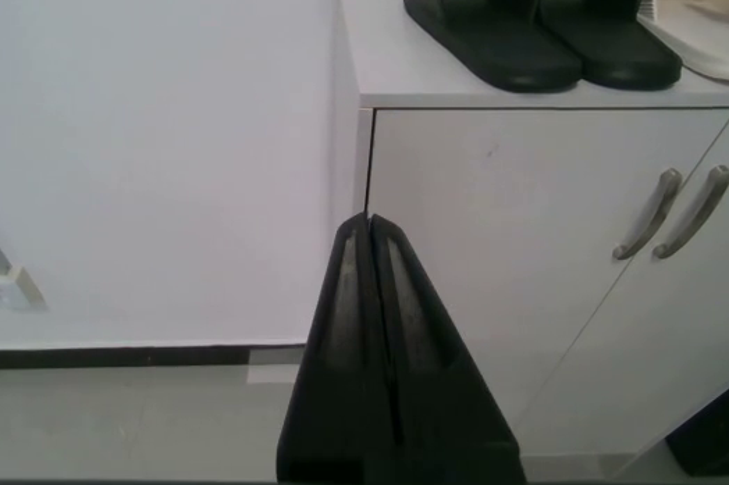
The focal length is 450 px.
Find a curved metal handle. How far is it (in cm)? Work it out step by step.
Pixel: (626, 250)
Edge pixels: (624, 259), (678, 173)
Size in the image = sqrt((678 - 624)^2 + (259 - 173)^2) = 102 px
Physical size ≈ 7.8 cm
Distance from the camera = focal length * physical size / size in the image = 450 * 7.8 / 102 = 34.4 cm
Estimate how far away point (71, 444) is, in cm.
79.5
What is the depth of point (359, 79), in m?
0.261
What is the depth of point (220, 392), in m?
0.866
